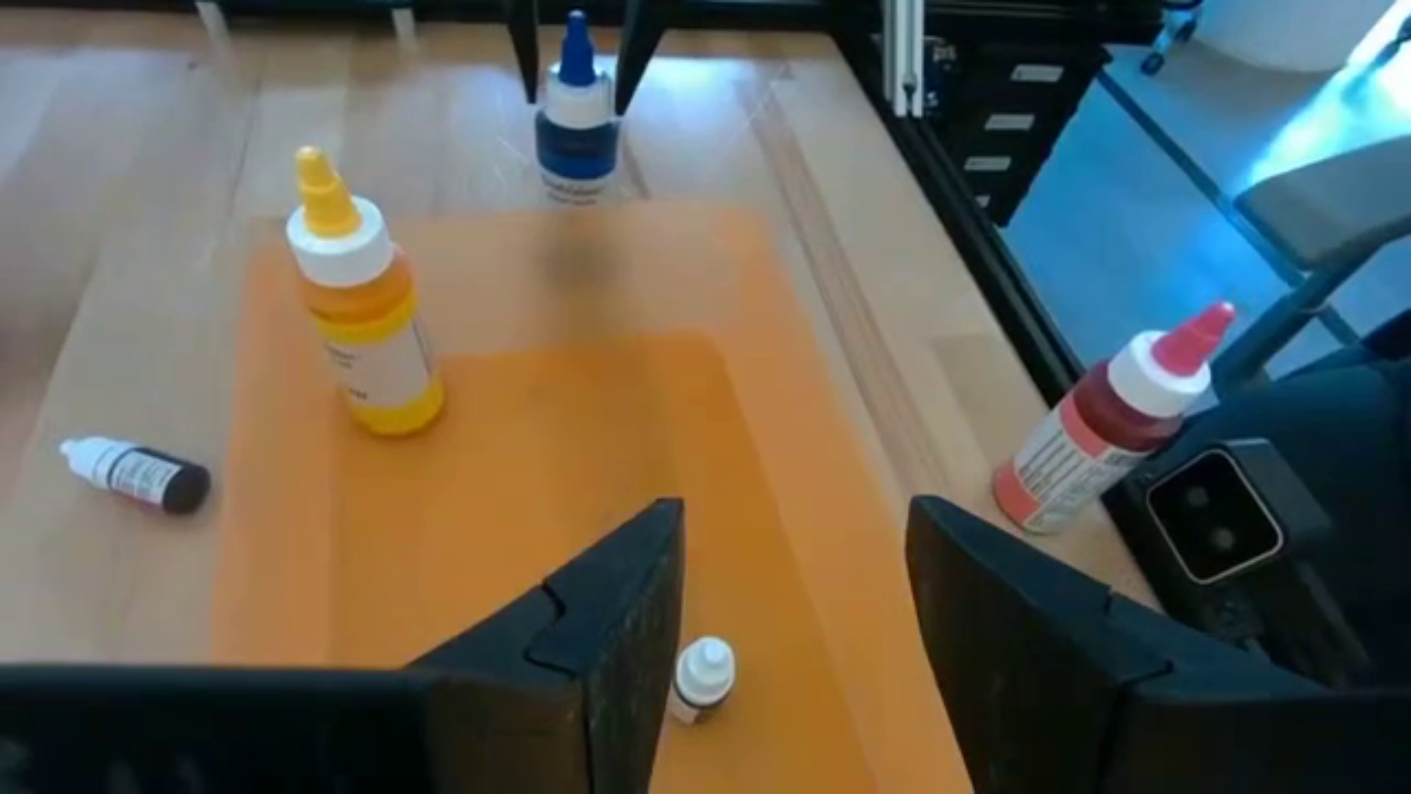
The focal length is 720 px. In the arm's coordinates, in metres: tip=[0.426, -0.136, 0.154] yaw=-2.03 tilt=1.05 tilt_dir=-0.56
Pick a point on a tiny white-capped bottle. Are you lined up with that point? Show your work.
Tiny white-capped bottle: at (702, 673)
Going straight down, the gripper lands at: (665, 771)
Offset right in the image ≈ 0.006 m
Offset up in the image ≈ 0.017 m
Image right, in the arm's axes = (cos(yaw), sin(yaw)) = (cos(-2.03), sin(-2.03)) = (-0.443, -0.896)
Image up, in the arm's axes = (-sin(yaw), cos(yaw)) = (0.896, -0.443)
Move = offset right * image right + offset up * image up = 0.006 * (-0.443, -0.896) + 0.017 * (0.896, -0.443) = (0.013, -0.013) m
Target = tip + move = (0.426, -0.136) + (0.013, -0.013) = (0.439, -0.149) m
Length of the move = sqrt(0.013^2 + (-0.013)^2) = 0.018 m
Lined up (within 0.02 m)? 0.018 < 0.02, so yes
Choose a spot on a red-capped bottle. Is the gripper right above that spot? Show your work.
Red-capped bottle: at (1103, 431)
Going straight down, the gripper lands at: (665, 771)
Offset right in the image ≈ 0.144 m
Offset up in the image ≈ 0.098 m
Image right, in the arm's axes = (cos(yaw), sin(yaw)) = (cos(-2.03), sin(-2.03)) = (-0.443, -0.896)
Image up, in the arm's axes = (-sin(yaw), cos(yaw)) = (0.896, -0.443)
Move = offset right * image right + offset up * image up = 0.144 * (-0.443, -0.896) + 0.098 * (0.896, -0.443) = (0.024, -0.172) m
Target = tip + move = (0.426, -0.136) + (0.024, -0.172) = (0.450, -0.308) m
Length of the move = sqrt(0.024^2 + (-0.172)^2) = 0.174 m
Lined up (within 0.02 m)? 0.174 >= 0.02, so no
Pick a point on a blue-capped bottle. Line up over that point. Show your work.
Blue-capped bottle: at (574, 137)
Going straight down, the gripper lands at: (665, 771)
Offset right in the image ≈ -0.056 m
Offset up in the image ≈ 0.214 m
Image right, in the arm's axes = (cos(yaw), sin(yaw)) = (cos(-2.03), sin(-2.03)) = (-0.443, -0.896)
Image up, in the arm's axes = (-sin(yaw), cos(yaw)) = (0.896, -0.443)
Move = offset right * image right + offset up * image up = -0.056 * (-0.443, -0.896) + 0.214 * (0.896, -0.443) = (0.217, -0.045) m
Target = tip + move = (0.426, -0.136) + (0.217, -0.045) = (0.643, -0.181) m
Length of the move = sqrt(0.217^2 + (-0.045)^2) = 0.222 m
Lined up already (within 0.02 m)? 0.222 >= 0.02, so no
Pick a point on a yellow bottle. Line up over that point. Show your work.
Yellow bottle: at (362, 309)
Going straight down, the gripper lands at: (665, 771)
Offset right in the image ≈ -0.110 m
Offset up in the image ≈ 0.112 m
Image right, in the arm's axes = (cos(yaw), sin(yaw)) = (cos(-2.03), sin(-2.03)) = (-0.443, -0.896)
Image up, in the arm's axes = (-sin(yaw), cos(yaw)) = (0.896, -0.443)
Move = offset right * image right + offset up * image up = -0.110 * (-0.443, -0.896) + 0.112 * (0.896, -0.443) = (0.149, 0.049) m
Target = tip + move = (0.426, -0.136) + (0.149, 0.049) = (0.575, -0.087) m
Length of the move = sqrt(0.149^2 + 0.049^2) = 0.157 m
Lined up already (within 0.02 m)? 0.157 >= 0.02, so no
